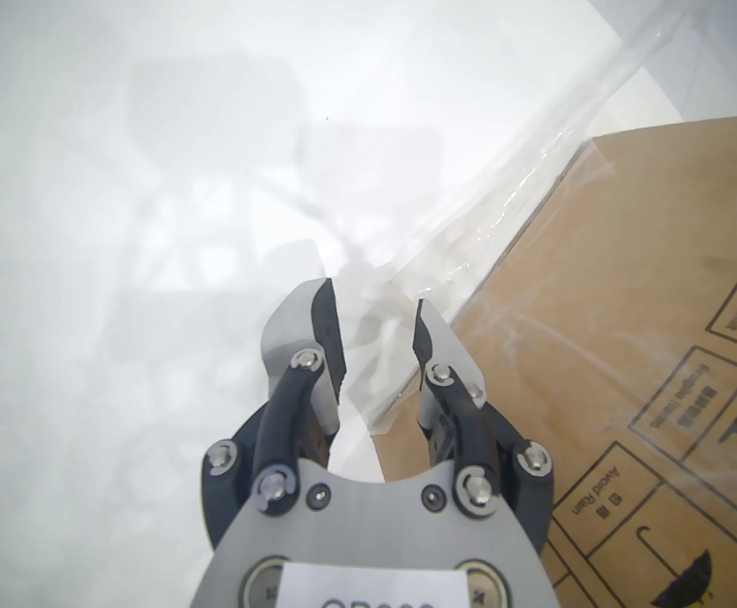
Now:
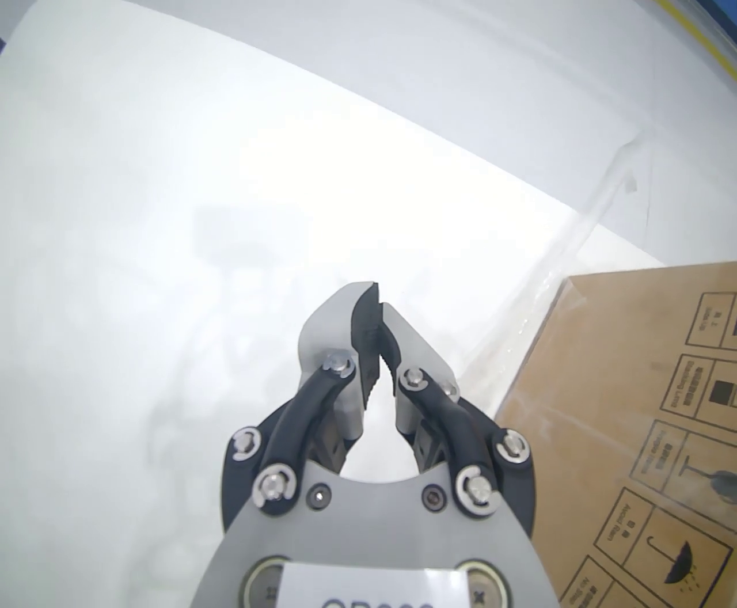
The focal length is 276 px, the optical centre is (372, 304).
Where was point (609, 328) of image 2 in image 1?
[639, 205]
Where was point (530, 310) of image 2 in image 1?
[527, 179]
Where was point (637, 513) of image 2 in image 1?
[629, 486]
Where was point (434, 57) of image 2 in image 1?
out of view
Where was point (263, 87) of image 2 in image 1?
out of view
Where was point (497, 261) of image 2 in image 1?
[491, 90]
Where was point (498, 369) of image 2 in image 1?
[466, 261]
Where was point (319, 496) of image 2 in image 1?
on the gripper
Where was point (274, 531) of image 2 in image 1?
on the gripper
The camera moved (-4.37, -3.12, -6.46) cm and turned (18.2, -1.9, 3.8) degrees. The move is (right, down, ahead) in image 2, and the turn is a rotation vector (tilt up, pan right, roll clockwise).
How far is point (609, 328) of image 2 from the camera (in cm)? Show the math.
Same point in image 1: (639, 205)
Lens distortion: too large to triangulate
Estimated depth ≈ 18.4 cm
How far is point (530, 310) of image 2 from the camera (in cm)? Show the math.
Same point in image 1: (527, 179)
Lens distortion: small
Without the rotation = (527, 179) rotated by (-18.2, 1.9, -3.8) degrees = (519, 264)
Shift in y = 264 − 310 = -46 px
Pixels from centre = 264 − 304 = -40 px
Depth = (focal length × move down − pixels from centre × move ahead) / shift = (276 × (-3.12) − (-40) × (-6.46)) / (-46) = (-861.12 − 258.4) / (-46) = -1119.52 / (-46) = 24.3 cm
